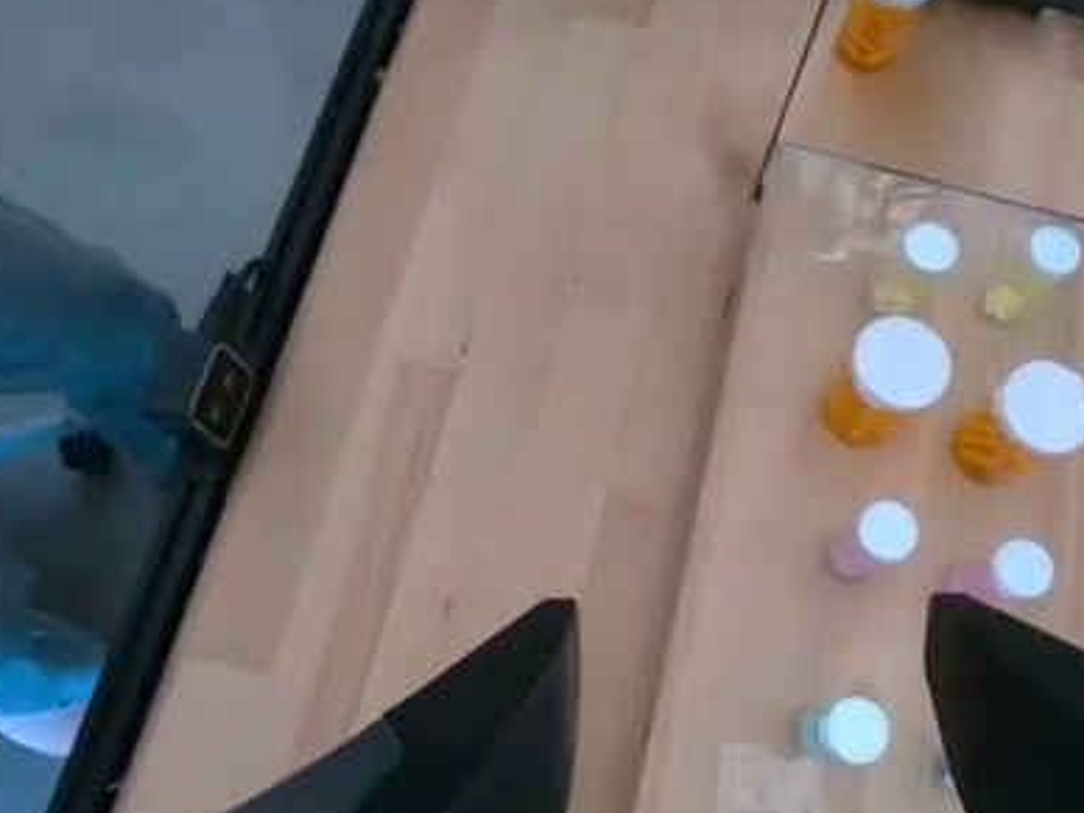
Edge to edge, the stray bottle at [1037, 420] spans 1.5 inches.
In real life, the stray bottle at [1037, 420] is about 2.8 inches long.
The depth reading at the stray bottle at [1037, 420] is 16.0 inches.
